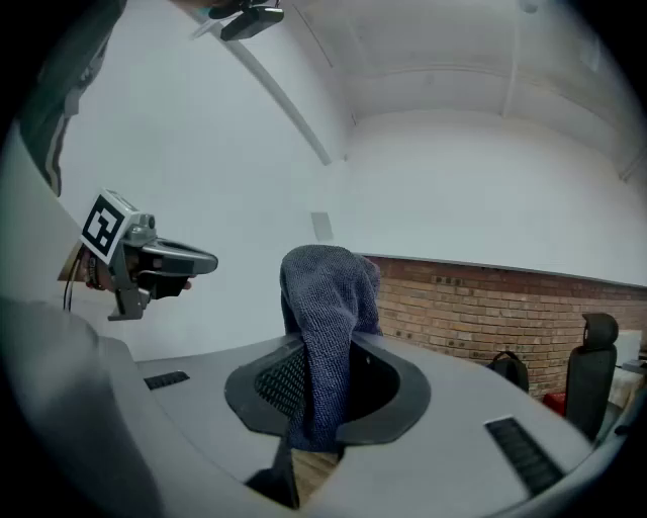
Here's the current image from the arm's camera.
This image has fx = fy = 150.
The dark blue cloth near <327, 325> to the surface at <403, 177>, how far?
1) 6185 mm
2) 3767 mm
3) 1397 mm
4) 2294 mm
3)
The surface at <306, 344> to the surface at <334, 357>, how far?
18 mm
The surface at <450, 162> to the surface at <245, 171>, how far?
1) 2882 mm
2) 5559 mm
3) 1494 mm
3)
